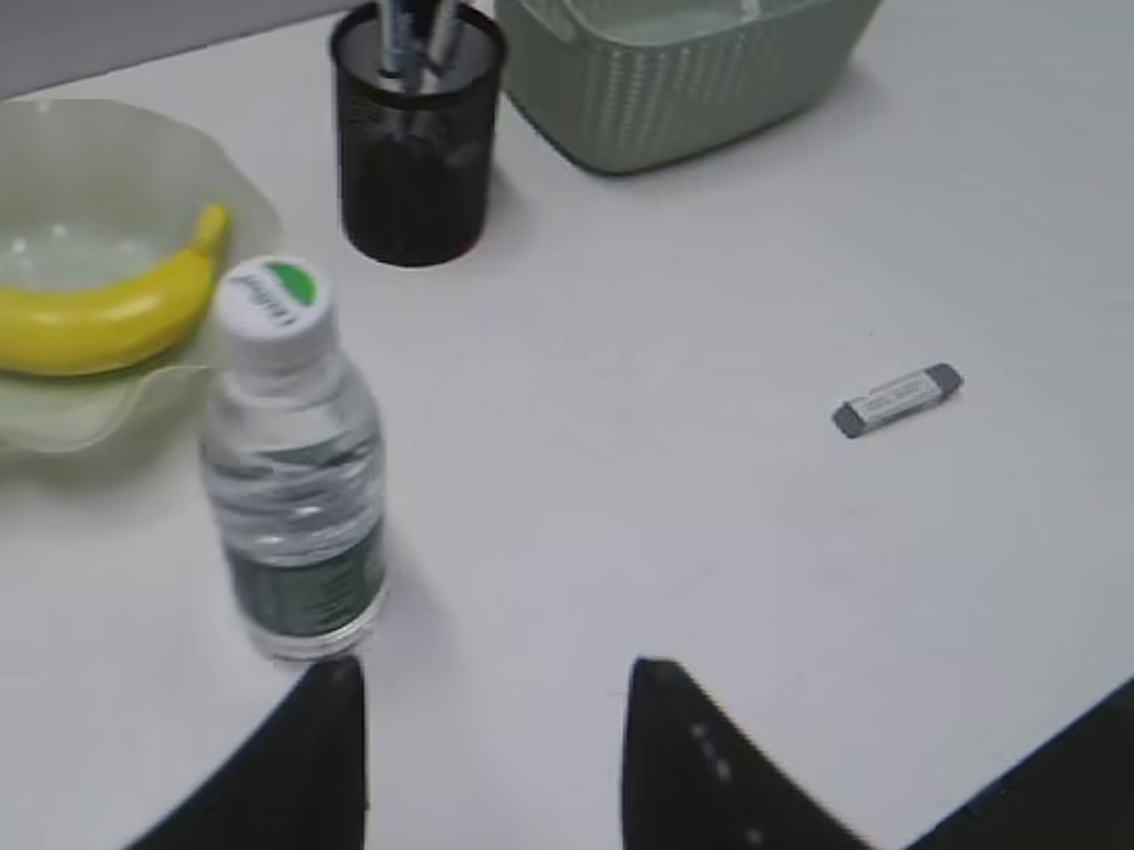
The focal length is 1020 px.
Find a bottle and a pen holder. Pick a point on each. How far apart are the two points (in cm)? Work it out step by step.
Bottle: at (294, 439), depth ~ 28.9 cm
Pen holder: at (414, 139), depth ~ 46.1 cm
Gap across the image ~ 14.1 cm
Depth gap = 46.1 - 28.9 = 17.2 cm
Straight-line distance = sqrt(gap across the image**2 + depth gap**2) = sqrt(14.1**2 + 17.2**2) = 22.2 cm
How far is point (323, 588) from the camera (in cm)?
34.3
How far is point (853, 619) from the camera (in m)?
0.41
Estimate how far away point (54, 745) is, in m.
0.36
